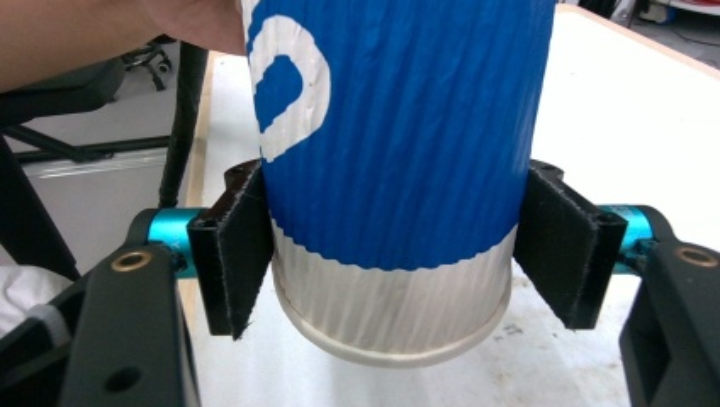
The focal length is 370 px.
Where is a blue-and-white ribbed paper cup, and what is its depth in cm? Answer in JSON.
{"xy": [398, 80], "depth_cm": 6.5}
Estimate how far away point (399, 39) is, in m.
0.06
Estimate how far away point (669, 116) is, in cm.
33.1
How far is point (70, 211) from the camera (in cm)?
117.9
